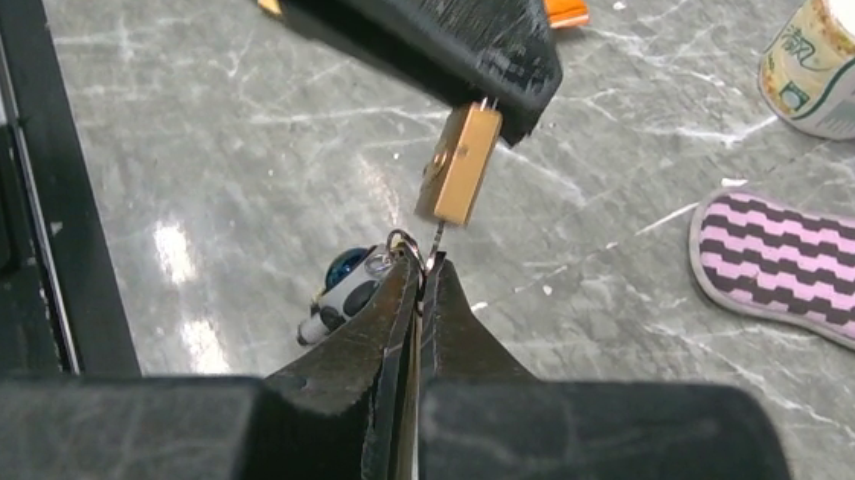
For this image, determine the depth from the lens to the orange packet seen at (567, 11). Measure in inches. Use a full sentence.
The orange packet seen at (567, 11) has a depth from the camera of 18.5 in.
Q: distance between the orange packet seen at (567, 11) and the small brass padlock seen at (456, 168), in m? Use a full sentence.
The distance separating the orange packet seen at (567, 11) and the small brass padlock seen at (456, 168) is roughly 0.380 m.
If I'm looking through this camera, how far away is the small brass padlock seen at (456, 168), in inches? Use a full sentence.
Along the camera's viewing axis, the small brass padlock seen at (456, 168) is 5.1 in out.
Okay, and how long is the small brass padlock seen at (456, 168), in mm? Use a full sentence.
Based on the photo, the length of the small brass padlock seen at (456, 168) is estimated at 27 mm.
